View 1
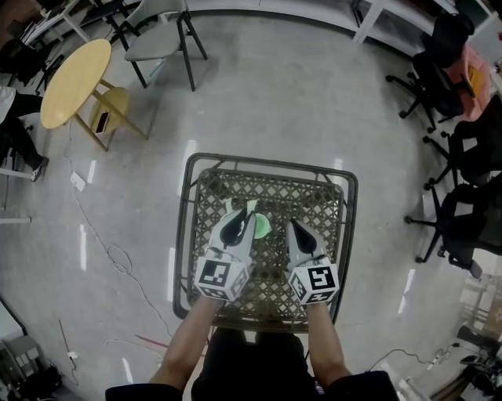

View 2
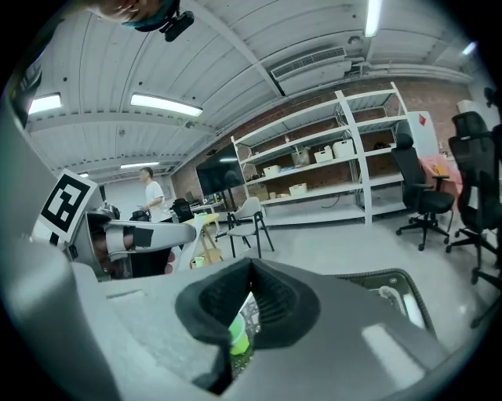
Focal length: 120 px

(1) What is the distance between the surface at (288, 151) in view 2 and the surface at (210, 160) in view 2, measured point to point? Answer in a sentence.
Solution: The straight-line distance between the surface at (288, 151) in view 2 and the surface at (210, 160) in view 2 is 1.51 metres.
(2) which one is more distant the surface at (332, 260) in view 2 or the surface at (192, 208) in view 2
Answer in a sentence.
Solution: Between the surface at (332, 260) in view 2 and the surface at (192, 208) in view 2, the more distant from the lens is the surface at (192, 208) in view 2.
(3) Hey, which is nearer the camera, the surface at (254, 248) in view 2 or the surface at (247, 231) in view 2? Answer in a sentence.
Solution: Depth-wise, of the surface at (254, 248) in view 2 and the surface at (247, 231) in view 2, the nearer is the surface at (247, 231) in view 2.
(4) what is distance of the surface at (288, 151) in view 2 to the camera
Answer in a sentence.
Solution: The distance between the lens and the surface at (288, 151) in view 2 is 2.12 metres.
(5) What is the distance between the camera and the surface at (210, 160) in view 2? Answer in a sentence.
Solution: The surface at (210, 160) in view 2 appears at a camera distance of 2.14 metres.
